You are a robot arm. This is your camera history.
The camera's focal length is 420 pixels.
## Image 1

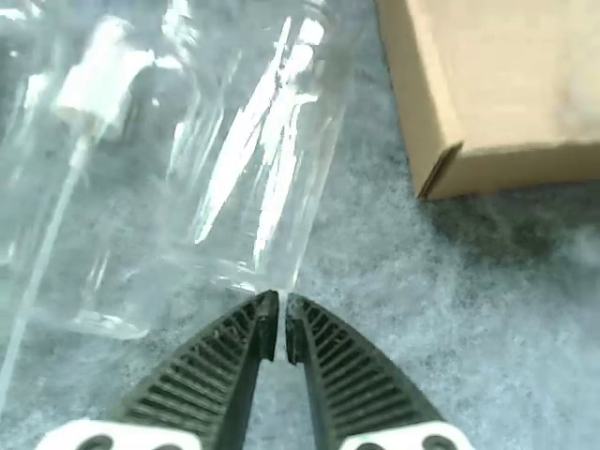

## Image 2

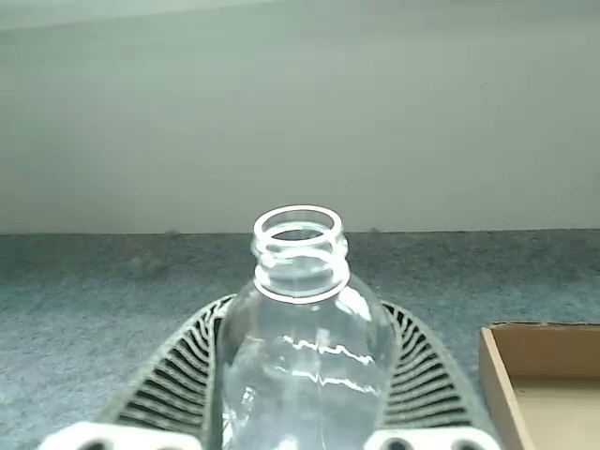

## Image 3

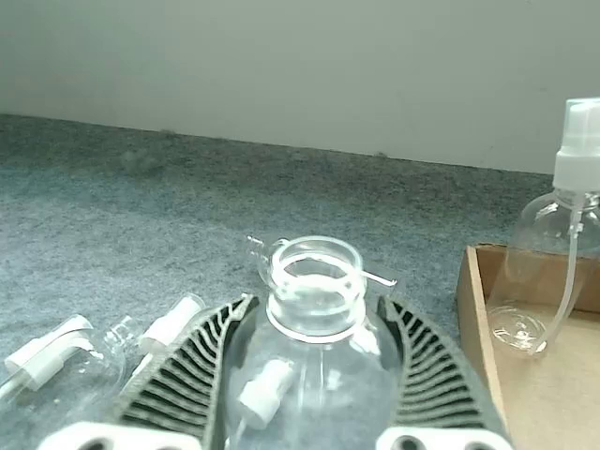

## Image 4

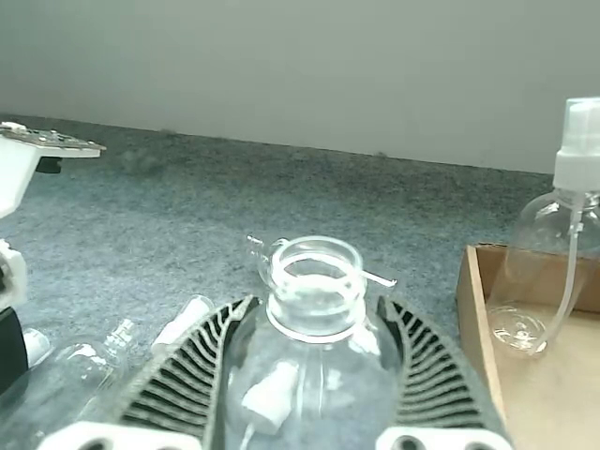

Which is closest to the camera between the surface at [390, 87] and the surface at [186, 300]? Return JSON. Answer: {"value": "surface at [186, 300]"}
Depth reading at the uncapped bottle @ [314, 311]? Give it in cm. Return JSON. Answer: {"value_cm": 11.3}
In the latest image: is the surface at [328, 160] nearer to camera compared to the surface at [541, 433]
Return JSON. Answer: {"value": false}
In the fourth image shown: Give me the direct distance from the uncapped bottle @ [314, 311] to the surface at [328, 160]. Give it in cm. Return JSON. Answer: {"value_cm": 35.1}
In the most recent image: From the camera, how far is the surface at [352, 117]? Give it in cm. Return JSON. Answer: {"value_cm": 44.7}
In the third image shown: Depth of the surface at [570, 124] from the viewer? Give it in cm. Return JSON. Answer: {"value_cm": 19.6}
